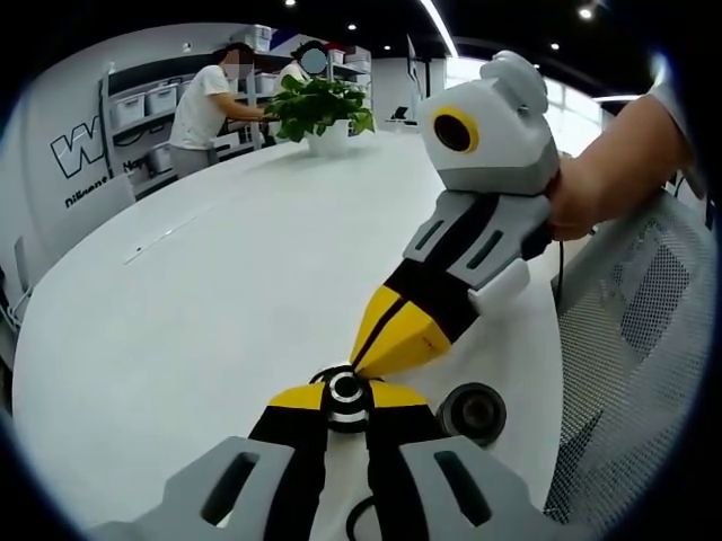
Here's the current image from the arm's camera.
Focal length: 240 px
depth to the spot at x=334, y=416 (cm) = 11.0
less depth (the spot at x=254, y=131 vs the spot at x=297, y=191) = spot at x=297, y=191
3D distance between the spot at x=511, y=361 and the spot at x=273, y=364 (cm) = 17.8
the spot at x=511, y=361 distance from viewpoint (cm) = 14.8
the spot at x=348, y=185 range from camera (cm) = 44.9
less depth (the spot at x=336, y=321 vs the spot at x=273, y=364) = spot at x=273, y=364
